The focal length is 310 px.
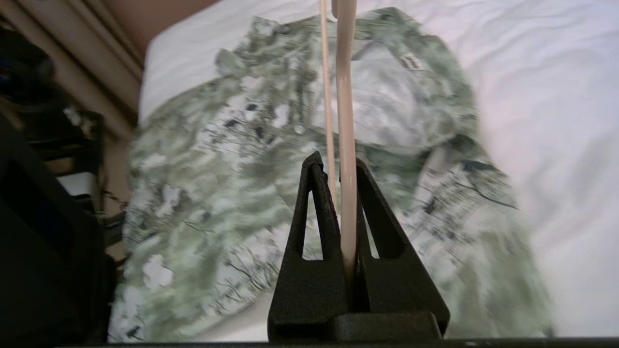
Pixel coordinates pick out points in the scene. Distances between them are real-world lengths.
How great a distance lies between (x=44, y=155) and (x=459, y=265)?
0.728 m

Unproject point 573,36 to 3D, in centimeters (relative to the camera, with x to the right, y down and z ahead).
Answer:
(32.9, -17.4, 38.2)

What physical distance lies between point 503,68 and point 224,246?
1.321 ft

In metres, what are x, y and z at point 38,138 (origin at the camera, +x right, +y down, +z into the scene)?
(-0.522, -0.070, 0.590)

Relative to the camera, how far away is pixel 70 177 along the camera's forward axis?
0.536m

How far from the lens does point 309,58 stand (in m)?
0.517

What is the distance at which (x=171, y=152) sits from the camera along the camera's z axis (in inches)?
19.78

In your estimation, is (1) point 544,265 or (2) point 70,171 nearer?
(1) point 544,265

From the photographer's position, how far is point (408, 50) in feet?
1.509

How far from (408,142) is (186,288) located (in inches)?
11.79

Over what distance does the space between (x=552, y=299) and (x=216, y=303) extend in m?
0.280

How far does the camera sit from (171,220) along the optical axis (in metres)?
0.410

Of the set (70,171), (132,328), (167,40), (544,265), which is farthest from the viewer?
(167,40)

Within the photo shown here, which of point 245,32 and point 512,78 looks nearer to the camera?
point 512,78

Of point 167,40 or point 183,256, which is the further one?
point 167,40

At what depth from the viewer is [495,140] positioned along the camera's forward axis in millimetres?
331

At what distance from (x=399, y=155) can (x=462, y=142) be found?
0.065 meters

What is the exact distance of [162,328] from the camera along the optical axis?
32.2cm

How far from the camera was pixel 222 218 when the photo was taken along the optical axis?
0.361 m

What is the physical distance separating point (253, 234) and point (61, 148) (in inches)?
20.42

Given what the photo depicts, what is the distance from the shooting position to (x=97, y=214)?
51.7 cm

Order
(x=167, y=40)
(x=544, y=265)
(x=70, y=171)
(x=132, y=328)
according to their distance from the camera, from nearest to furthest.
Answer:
(x=544, y=265)
(x=132, y=328)
(x=70, y=171)
(x=167, y=40)

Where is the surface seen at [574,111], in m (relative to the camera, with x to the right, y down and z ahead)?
(0.277, -0.066, 0.320)
